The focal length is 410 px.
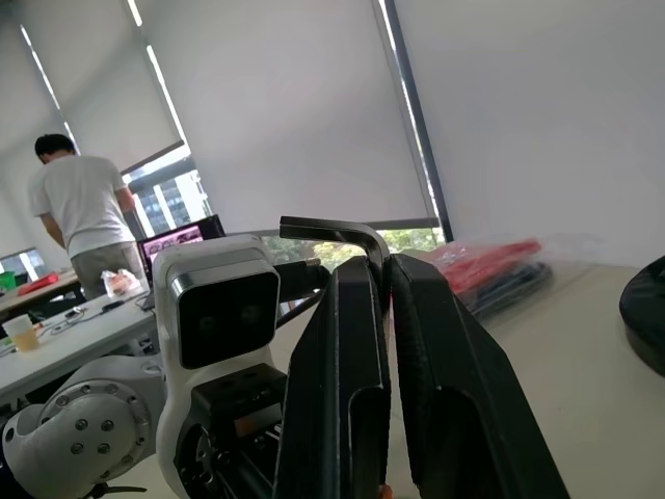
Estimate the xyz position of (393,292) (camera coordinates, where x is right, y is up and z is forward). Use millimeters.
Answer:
(14, -9, 89)

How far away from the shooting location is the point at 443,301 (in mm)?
73

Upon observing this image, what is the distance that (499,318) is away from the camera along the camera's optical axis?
0.540 m

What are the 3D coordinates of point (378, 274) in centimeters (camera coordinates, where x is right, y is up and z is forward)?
(1.2, -0.6, 9.5)

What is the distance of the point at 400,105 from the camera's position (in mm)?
1000

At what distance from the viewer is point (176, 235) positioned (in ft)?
4.937

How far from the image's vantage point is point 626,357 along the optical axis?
15.93 inches

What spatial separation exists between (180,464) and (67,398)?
0.097 m

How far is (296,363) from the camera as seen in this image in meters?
0.067

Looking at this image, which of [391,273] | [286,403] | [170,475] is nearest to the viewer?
[286,403]

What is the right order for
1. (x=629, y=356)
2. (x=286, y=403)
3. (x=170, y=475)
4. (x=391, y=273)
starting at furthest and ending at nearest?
1. (x=629, y=356)
2. (x=170, y=475)
3. (x=391, y=273)
4. (x=286, y=403)

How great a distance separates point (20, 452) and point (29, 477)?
1.3 cm

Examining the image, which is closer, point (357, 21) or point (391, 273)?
point (391, 273)

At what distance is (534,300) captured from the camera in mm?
555

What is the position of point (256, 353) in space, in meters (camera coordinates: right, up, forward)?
(-0.032, -0.046, 0.184)

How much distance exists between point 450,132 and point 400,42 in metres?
0.227

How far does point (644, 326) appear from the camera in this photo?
387 mm

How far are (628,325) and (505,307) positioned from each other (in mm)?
156

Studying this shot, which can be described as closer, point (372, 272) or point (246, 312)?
point (372, 272)

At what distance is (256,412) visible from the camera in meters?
0.161

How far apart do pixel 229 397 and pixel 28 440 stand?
12.0cm

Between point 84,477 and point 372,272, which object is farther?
point 84,477

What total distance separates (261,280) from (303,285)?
0.096 ft
